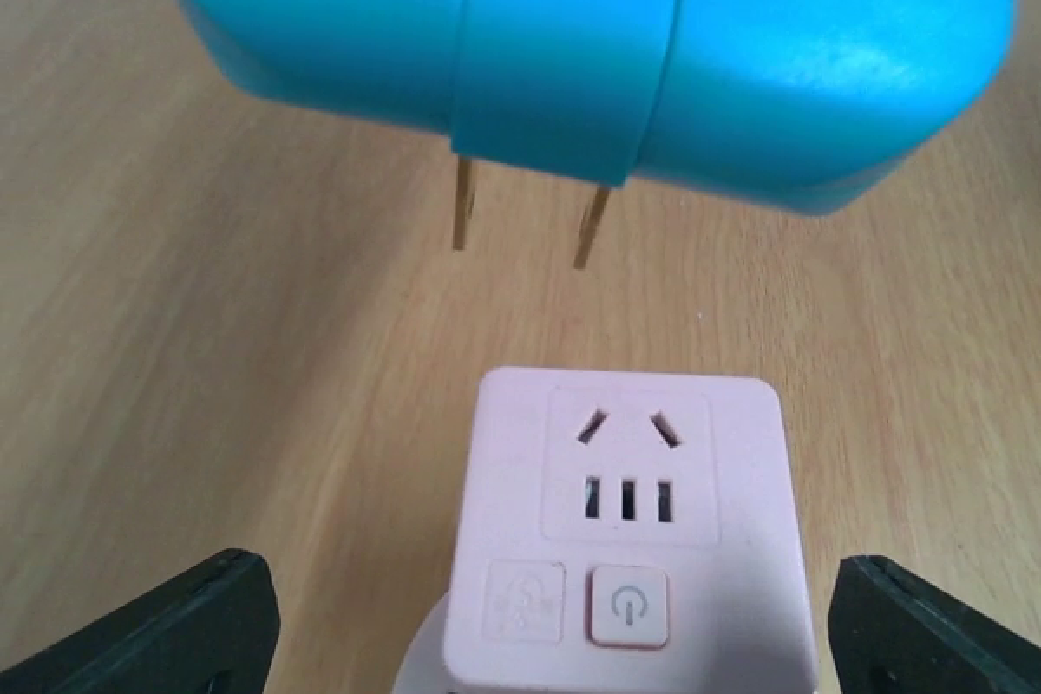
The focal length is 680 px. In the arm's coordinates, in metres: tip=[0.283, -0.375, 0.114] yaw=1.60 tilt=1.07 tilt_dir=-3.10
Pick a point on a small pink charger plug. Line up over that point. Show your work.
Small pink charger plug: at (630, 601)
Spot straight below the gripper: (556, 619)
Offset right in the image ≈ 0.012 m
Offset up in the image ≈ 0.004 m
Image right, in the arm's axes = (cos(yaw), sin(yaw)) = (cos(1.60), sin(1.60)) = (-0.029, 1.000)
Image up, in the arm's axes = (-sin(yaw), cos(yaw)) = (-1.000, -0.029)
Move = offset right · image right + offset up · image up = 0.012 · (-0.029, 1.000) + 0.004 · (-1.000, -0.029) = (-0.004, 0.012) m
Goal = tip + move = (0.283, -0.375) + (-0.004, 0.012) = (0.279, -0.363) m
Distance to move = √((-0.004)² + 0.012²) = 0.013 m
Lined up before moving (within 0.02 m)? 0.013 < 0.02, so yes
